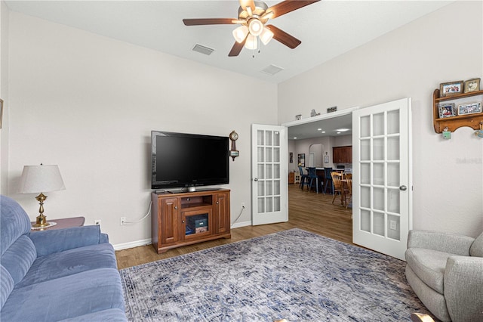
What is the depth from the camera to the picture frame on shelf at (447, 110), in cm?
238.3
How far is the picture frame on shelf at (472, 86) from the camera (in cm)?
222.9
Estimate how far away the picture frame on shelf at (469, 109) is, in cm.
224.0
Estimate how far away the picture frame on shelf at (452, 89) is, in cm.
235.5
